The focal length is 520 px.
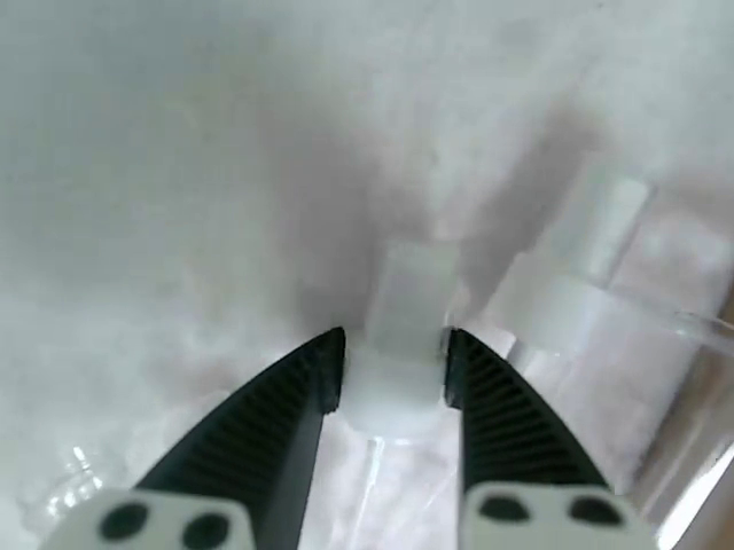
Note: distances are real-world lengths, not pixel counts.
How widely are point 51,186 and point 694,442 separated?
0.171m

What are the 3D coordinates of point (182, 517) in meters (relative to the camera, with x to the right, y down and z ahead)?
(-0.028, 0.034, 0.073)

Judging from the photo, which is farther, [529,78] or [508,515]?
[529,78]

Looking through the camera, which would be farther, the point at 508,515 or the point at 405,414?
the point at 405,414

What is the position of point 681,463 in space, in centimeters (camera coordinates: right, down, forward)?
(8.5, 5.3, 14.6)

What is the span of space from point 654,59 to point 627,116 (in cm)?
1.3

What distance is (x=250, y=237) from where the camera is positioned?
11.2 centimetres

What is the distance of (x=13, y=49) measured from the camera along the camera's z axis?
96 millimetres

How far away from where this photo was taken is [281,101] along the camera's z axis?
4.12 inches

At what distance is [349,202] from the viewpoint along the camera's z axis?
4.44 inches

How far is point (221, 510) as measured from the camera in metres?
0.075

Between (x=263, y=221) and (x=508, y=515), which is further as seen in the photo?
(x=263, y=221)

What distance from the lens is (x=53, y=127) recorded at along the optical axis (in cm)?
10.1

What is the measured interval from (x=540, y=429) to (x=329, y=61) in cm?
8.1

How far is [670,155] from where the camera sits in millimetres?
119

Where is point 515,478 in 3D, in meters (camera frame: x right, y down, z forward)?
(0.022, 0.032, 0.083)

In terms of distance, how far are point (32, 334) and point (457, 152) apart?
10.0 centimetres

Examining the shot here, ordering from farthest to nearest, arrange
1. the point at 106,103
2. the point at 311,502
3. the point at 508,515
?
1. the point at 311,502
2. the point at 106,103
3. the point at 508,515

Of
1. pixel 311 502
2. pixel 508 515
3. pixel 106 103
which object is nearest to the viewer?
pixel 508 515

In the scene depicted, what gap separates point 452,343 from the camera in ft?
0.404

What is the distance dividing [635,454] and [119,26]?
0.530 feet

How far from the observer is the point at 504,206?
0.118 meters

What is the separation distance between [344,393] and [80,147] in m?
0.077
